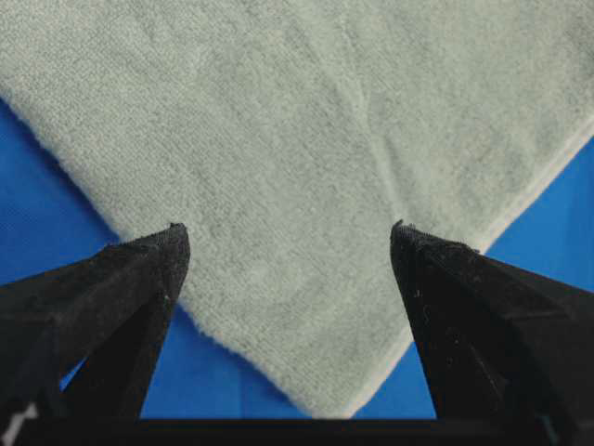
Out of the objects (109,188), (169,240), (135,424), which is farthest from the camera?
(109,188)

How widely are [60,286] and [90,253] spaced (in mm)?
146

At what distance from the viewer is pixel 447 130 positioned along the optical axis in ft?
0.976

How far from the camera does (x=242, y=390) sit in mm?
260

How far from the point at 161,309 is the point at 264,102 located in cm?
14.8

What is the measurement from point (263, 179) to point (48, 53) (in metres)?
0.104

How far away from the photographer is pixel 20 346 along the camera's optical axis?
90mm

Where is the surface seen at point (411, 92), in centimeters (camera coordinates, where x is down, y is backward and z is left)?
(-6.3, -29.3, -6.2)

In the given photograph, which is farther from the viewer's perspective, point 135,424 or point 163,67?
point 163,67

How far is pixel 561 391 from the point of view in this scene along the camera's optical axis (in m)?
0.088

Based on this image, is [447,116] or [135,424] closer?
[135,424]

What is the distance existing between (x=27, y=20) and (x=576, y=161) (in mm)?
283

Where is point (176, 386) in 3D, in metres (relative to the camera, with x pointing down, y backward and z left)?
(0.072, -0.253, 0.047)

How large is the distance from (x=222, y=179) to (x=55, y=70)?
0.083 meters

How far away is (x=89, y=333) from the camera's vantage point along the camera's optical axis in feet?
0.336

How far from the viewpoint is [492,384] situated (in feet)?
0.411

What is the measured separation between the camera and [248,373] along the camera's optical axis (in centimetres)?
26.2

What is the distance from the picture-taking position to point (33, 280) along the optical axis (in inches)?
4.45

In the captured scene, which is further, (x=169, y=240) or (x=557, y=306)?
(x=169, y=240)

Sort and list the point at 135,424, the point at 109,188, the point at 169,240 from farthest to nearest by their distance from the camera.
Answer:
the point at 109,188 → the point at 169,240 → the point at 135,424

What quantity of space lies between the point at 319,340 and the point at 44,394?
18.5 centimetres

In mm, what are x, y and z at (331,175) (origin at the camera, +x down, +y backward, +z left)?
(-21, -276, -21)

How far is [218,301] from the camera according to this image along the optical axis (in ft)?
0.833
